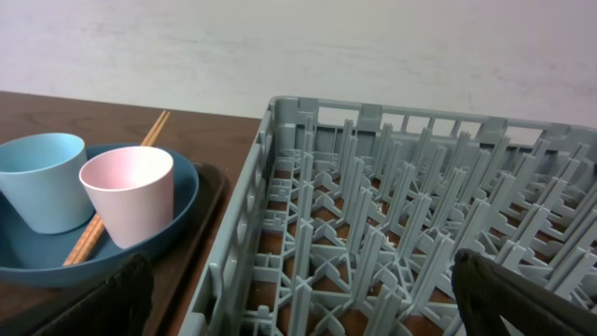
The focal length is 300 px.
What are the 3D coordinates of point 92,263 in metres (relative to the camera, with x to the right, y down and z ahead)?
(-0.155, 0.074, 0.228)

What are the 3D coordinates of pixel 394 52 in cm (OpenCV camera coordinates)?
(17.0, -19.7, 52.0)

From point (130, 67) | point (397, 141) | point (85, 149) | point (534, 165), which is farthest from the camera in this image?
point (130, 67)

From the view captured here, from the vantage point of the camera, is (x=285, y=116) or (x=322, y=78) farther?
(x=322, y=78)

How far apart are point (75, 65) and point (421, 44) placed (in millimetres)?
646

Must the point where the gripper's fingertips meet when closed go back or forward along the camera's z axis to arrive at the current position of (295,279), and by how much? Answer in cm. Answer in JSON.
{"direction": "forward", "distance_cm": 15.7}

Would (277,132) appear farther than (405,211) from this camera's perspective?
Yes

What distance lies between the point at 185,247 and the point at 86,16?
49.0cm

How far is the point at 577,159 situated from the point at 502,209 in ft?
0.58

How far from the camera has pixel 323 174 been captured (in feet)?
1.38

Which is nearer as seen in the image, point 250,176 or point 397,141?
point 250,176

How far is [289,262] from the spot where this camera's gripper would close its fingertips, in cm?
21.2

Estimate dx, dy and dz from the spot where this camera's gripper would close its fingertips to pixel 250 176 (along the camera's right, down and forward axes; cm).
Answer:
(-3.9, -2.6, 16.7)

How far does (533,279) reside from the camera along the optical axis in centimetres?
29.7

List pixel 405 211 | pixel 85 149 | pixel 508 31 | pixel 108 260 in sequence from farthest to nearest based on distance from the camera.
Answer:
pixel 508 31 > pixel 405 211 > pixel 85 149 > pixel 108 260

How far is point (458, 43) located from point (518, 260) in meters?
0.37

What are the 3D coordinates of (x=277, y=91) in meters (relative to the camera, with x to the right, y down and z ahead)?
(-0.035, -0.142, 0.575)

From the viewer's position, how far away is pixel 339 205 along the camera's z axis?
1.270ft

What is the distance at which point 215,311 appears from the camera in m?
0.17

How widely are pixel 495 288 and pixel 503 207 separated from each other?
0.40 m

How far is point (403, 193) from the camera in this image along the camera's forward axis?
0.33 meters

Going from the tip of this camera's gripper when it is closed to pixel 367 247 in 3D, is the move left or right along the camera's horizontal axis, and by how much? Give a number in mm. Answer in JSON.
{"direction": "right", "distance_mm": 56}

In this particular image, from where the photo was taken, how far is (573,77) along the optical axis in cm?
51.5

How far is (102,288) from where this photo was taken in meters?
0.07

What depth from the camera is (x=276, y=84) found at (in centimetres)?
56.8

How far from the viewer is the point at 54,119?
537 millimetres

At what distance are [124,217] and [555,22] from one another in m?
0.66
